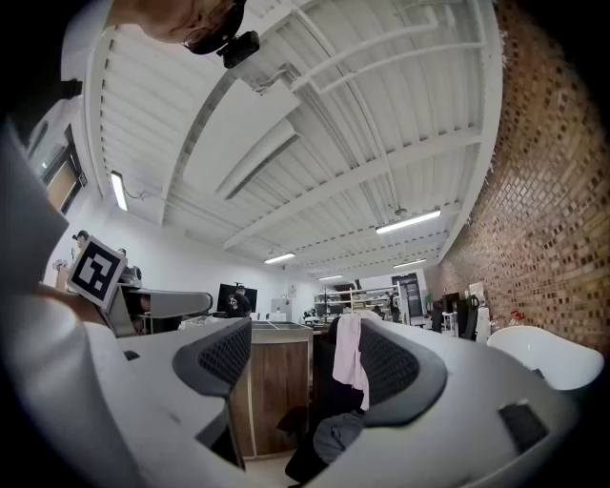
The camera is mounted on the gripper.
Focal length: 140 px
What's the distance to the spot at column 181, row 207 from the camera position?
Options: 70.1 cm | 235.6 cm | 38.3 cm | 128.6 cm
235.6 cm

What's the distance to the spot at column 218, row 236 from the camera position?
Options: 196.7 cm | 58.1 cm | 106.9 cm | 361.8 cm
361.8 cm

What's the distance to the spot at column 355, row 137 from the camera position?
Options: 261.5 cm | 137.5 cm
137.5 cm

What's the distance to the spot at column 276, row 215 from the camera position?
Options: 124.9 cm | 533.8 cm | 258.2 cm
258.2 cm

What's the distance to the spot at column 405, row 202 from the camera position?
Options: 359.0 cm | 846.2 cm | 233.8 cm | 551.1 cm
233.8 cm

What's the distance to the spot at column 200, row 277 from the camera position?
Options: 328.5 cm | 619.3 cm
328.5 cm

